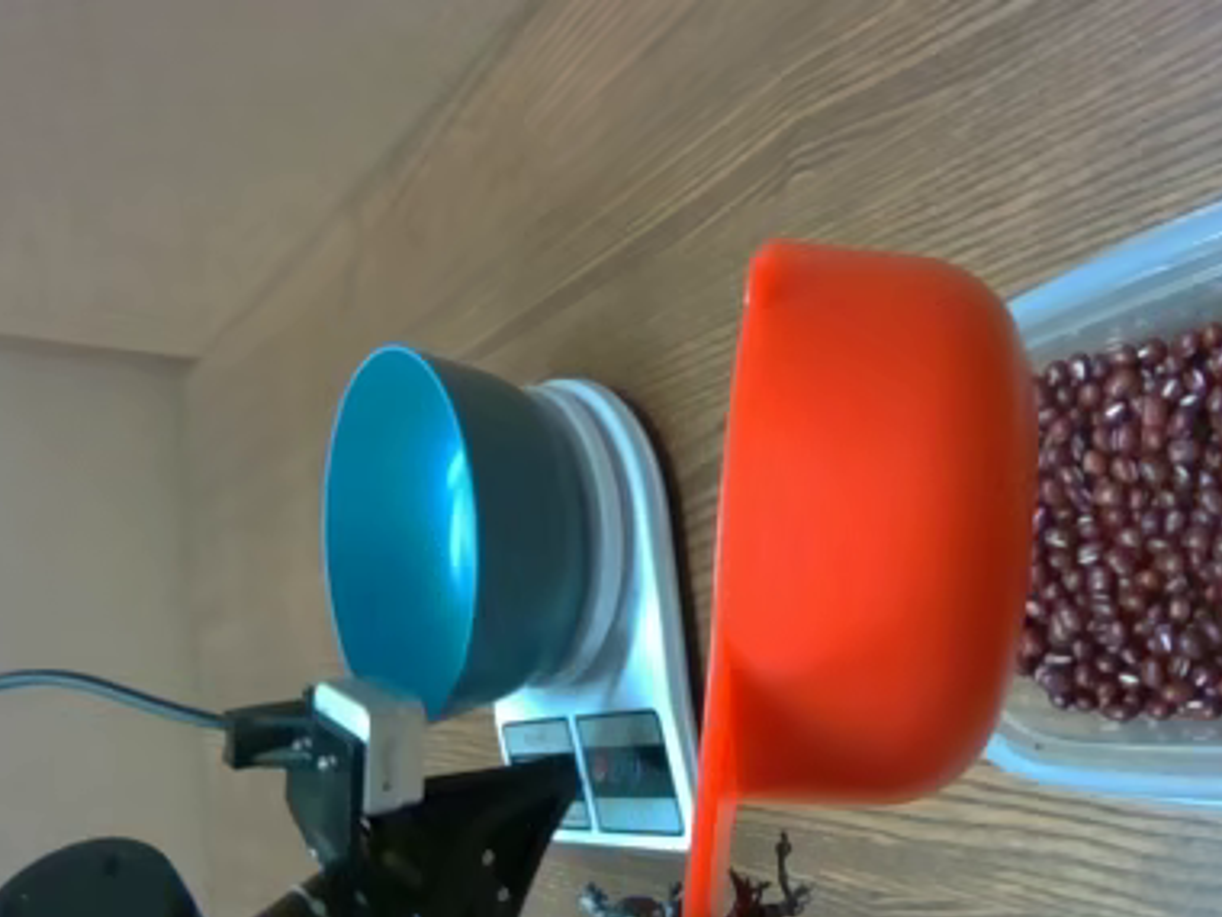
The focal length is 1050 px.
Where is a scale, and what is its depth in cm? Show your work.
Position in the image: (606, 712)
Endpoints: (594, 384), (594, 844)
Span in the image = 844 - 384 = 460 px
Physical span ~ 21.4 cm
Distance = focal length * physical span / span in the image = 1050 * 21.4 / 460 = 48.8 cm
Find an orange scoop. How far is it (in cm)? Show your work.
Position in the image: (882, 416)
Endpoints: (713, 646), (1011, 674)
Span in the image = sqrt((1011 - 713)**2 + (674 - 646)**2) = 299 px
Physical span ~ 2.7 cm
Distance = focal length * physical span / span in the image = 1050 * 2.7 / 299 = 9.5 cm
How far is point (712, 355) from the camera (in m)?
0.443
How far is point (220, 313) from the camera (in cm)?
92.6
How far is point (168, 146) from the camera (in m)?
0.665
